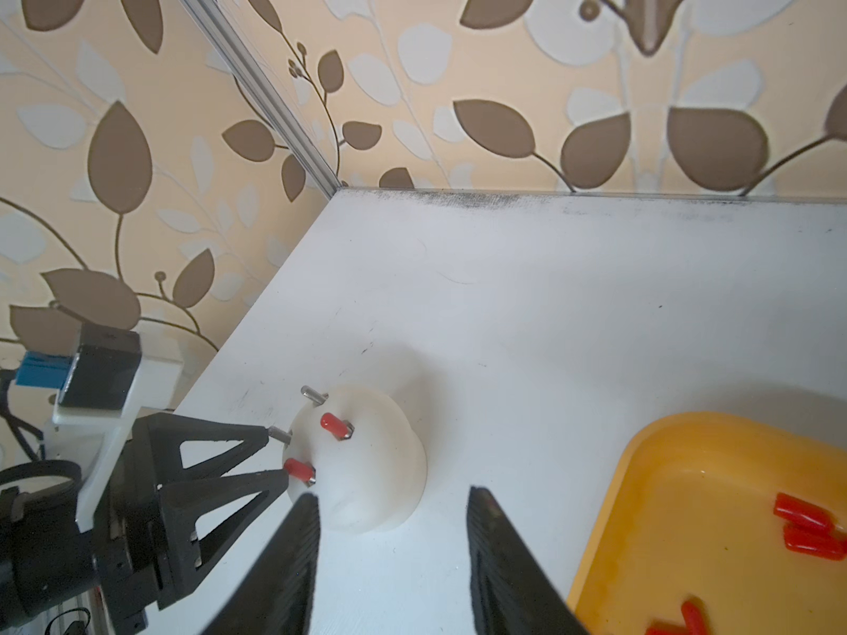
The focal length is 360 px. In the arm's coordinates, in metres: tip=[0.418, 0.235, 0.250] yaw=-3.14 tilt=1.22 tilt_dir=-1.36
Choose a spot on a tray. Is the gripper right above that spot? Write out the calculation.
Tray: at (687, 527)
Where the gripper would land: (549, 593)
Offset right in the picture ≈ 0.097 m
Offset up in the picture ≈ 0.030 m
Picture right, in the arm's axes = (cos(yaw), sin(yaw)) = (cos(-3.14), sin(-3.14)) = (-1.000, -0.002)
Picture up, in the arm's axes = (-sin(yaw), cos(yaw)) = (0.002, -1.000)
Move = offset right · picture right + offset up · picture up = 0.097 · (-1.000, -0.002) + 0.030 · (0.002, -1.000) = (-0.097, -0.030) m
Goal = tip + move = (0.418, 0.235) + (-0.097, -0.030) = (0.321, 0.205) m
Distance to move = √((-0.097)² + (-0.030)²) = 0.102 m
Lined up (within 0.02 m)? 0.102 ≥ 0.02, so no
